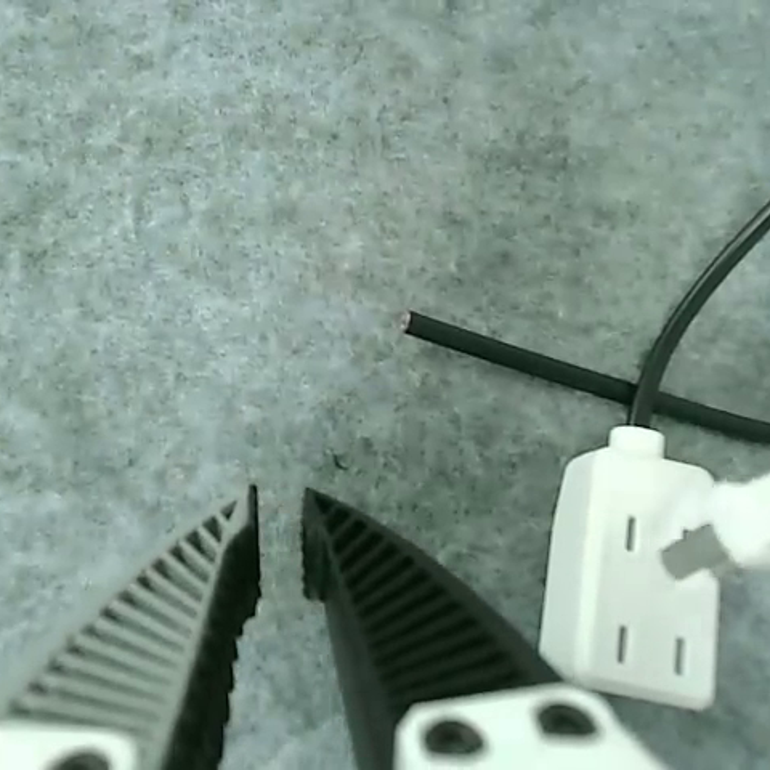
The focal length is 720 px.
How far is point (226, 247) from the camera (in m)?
0.173
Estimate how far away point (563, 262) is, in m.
0.179
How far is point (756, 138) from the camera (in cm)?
19.1
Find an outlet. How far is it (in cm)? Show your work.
Pixel: (632, 632)
Opposite edges: (624, 695), (648, 430)
Apparent size = sqrt((648 - 624)^2 + (695 - 430)^2) = 266 px
Real size ≈ 5.5 cm
Depth = focal length * real size / apparent size = 720 * 5.5 / 266 = 14.9 cm
